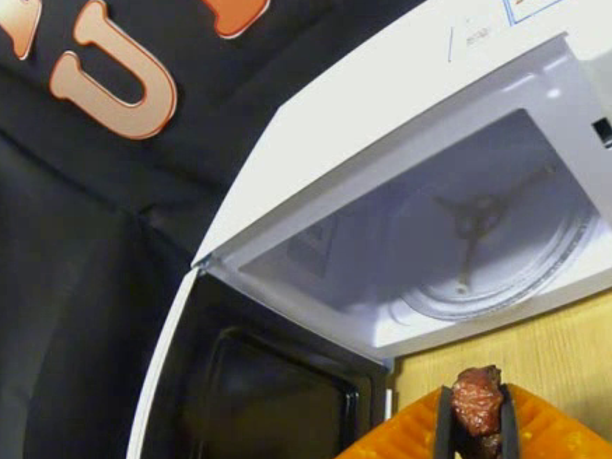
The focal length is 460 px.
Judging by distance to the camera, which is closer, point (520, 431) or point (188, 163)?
point (520, 431)

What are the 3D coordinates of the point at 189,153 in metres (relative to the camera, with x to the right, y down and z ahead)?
(-0.228, -0.154, 0.820)

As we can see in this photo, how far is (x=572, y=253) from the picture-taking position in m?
0.310

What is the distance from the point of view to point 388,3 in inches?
22.65

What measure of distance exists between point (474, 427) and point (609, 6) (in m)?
0.208

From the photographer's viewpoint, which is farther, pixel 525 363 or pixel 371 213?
pixel 371 213

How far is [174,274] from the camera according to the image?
0.917m

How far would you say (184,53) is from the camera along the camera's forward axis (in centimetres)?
67.4

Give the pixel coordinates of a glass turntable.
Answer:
(496, 241)

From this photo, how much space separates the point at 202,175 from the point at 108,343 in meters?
0.541

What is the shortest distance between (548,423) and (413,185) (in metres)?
0.484

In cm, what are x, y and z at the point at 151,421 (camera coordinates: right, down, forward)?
(-11.8, 14.5, 26.8)

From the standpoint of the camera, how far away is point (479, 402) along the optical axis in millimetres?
117

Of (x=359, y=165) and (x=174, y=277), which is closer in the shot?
(x=359, y=165)

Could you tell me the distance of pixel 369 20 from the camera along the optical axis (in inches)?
23.70

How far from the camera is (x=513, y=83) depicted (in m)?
0.176

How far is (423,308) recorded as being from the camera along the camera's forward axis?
0.415m

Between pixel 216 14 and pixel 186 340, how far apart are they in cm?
57.0
